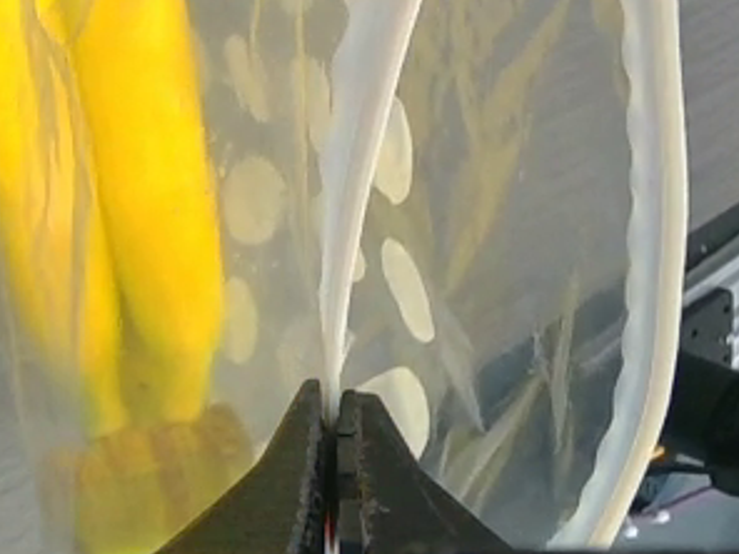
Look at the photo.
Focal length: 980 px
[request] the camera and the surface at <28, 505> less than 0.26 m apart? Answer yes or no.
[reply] No
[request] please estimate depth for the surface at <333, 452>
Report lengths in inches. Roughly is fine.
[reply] The surface at <333, 452> sits about 5 in away.
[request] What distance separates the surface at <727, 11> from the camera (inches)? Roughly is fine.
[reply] About 24 in.
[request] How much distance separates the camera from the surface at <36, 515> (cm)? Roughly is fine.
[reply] Depth: 38 cm.
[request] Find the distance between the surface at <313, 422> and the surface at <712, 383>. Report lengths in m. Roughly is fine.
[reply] Best guess: 0.53 m.
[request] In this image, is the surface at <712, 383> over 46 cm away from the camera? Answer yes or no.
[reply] Yes
